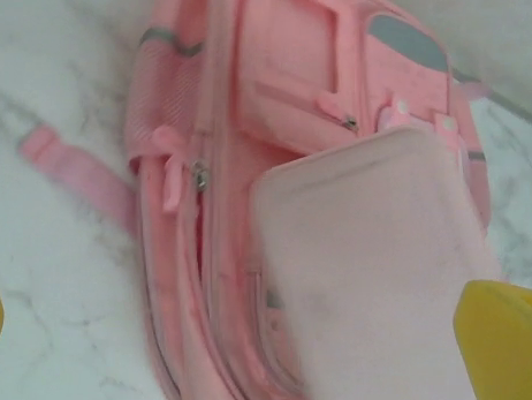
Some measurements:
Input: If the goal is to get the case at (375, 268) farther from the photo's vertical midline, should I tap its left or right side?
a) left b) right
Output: a
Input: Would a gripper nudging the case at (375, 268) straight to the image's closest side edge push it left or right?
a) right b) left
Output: a
